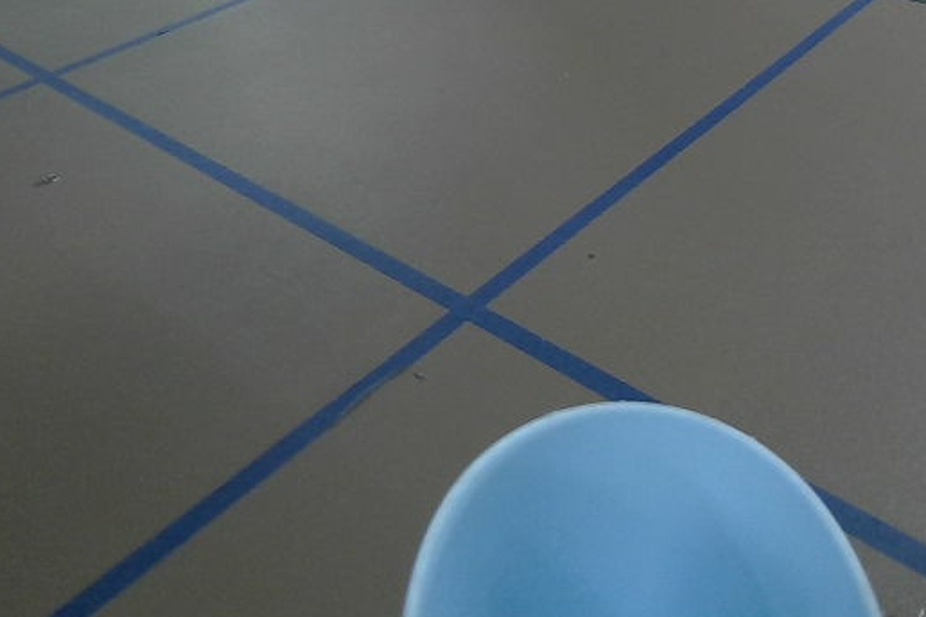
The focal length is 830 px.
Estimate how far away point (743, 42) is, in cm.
52.7
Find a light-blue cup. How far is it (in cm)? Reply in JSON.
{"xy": [621, 537], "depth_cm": 18.2}
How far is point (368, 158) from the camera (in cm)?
44.4
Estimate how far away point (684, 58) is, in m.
0.51
